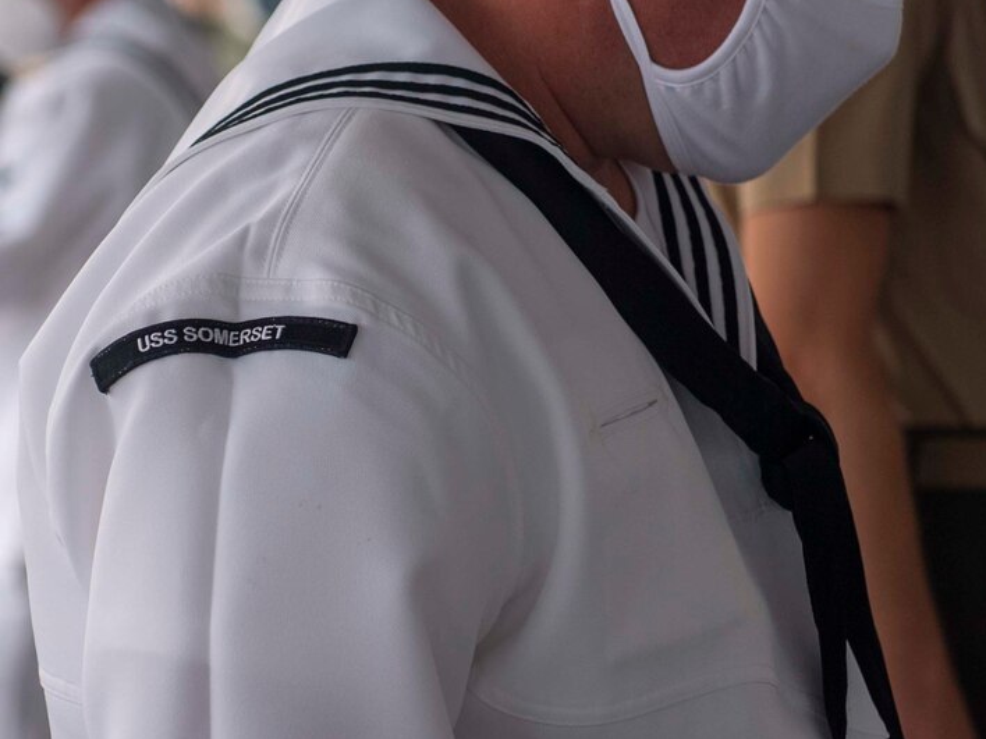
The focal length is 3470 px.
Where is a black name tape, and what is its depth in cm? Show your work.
Location: (222, 340)
Endpoints: (89, 362), (357, 326)
Size in the image = sqrt((357 - 89)^2 + (362 - 326)^2) = 270 px
Physical size: about 12.5 cm
Depth = focal length * physical size / size in the image = 3470 * 12.5 / 270 = 160.6 cm
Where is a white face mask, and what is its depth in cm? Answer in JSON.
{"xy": [765, 59], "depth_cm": 185.5}
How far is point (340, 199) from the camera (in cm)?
164.9
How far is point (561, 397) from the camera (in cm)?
166.9
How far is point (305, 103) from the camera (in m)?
1.715
